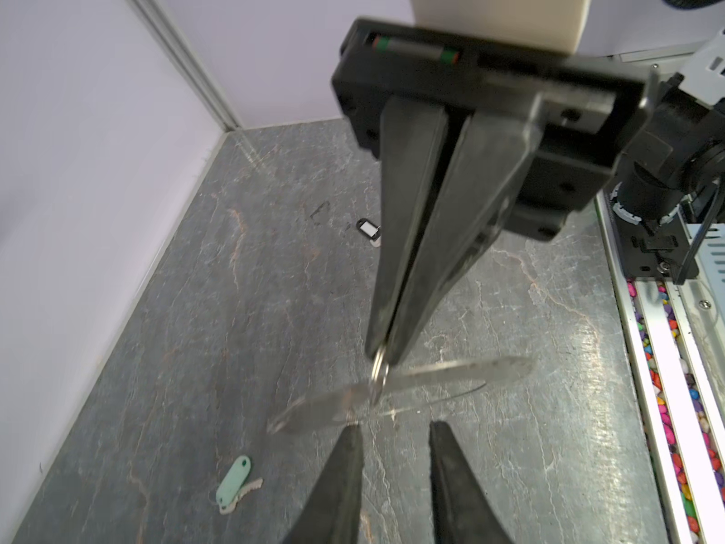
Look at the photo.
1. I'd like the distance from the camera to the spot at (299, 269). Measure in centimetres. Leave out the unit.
48.8
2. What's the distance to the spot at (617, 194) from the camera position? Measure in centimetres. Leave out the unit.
36.1
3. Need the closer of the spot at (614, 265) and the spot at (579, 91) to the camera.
spot at (579, 91)
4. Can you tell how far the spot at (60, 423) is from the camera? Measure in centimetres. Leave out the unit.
48.4
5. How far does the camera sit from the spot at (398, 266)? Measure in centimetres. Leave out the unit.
9.3
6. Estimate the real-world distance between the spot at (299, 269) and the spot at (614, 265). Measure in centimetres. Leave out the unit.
42.9
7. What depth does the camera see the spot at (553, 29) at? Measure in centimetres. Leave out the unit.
7.9
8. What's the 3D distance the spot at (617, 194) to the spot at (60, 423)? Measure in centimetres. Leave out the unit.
82.4
